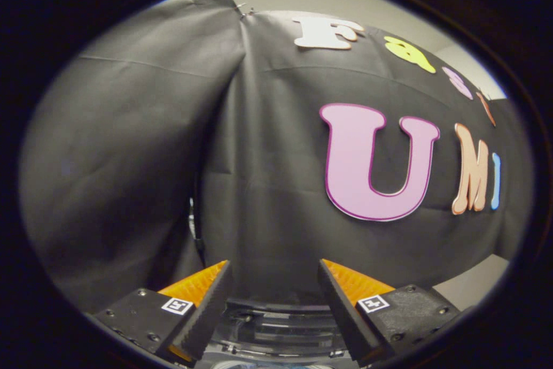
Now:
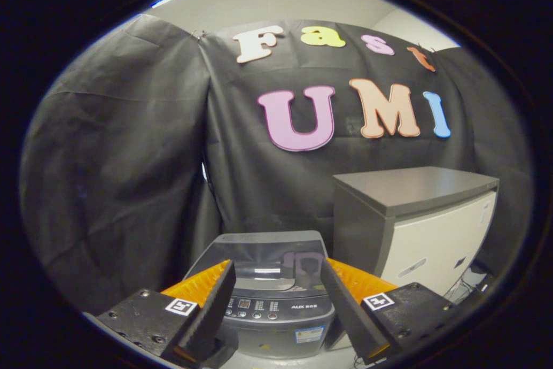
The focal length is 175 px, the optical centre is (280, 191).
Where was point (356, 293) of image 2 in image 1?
on the gripper
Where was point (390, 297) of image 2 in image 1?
on the gripper
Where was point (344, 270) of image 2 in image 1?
on the gripper
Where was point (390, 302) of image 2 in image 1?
on the gripper
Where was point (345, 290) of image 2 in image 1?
on the gripper
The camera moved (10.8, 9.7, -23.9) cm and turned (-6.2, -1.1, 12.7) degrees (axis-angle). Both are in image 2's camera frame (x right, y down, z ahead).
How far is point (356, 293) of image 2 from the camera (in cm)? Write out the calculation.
Match in image 1: it moves with the camera, so can't triangulate
Estimated depth: about 8.1 cm
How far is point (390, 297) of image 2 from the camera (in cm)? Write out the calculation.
Match in image 1: it moves with the camera, so can't triangulate
Estimated depth: about 6.2 cm
